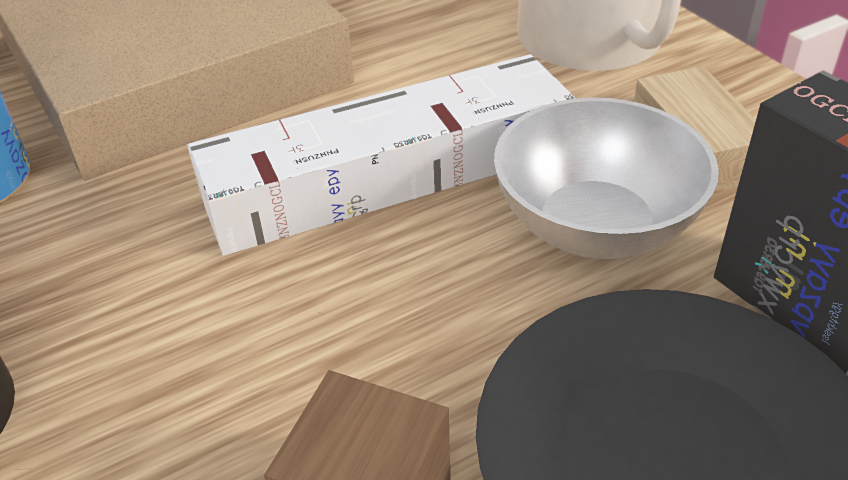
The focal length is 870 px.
Judging from the image, how far is the point at [607, 234] from the box seen at [363, 152]? Report lengths in cm. Round it. 12
Looking at this photo, what's the depth of the box seen at [363, 152]? Report lengths in cm. Round it. 41
The bowl seen at [604, 175] and the point at [396, 451]: which is further from the camera? bowl seen at [604, 175]
Kindly provide the distance between the bowl seen at [604, 175] and the point at [554, 141]. Report lengths in cm. Round it. 3
Is it the case that the point at [308, 391] lies farther from the camera than the point at [457, 82]? No.
distance camera the point at [554, 141]
Report lengths in cm. Round it. 44
is the point at [237, 89] behind the point at [607, 234] depth-wise Yes.
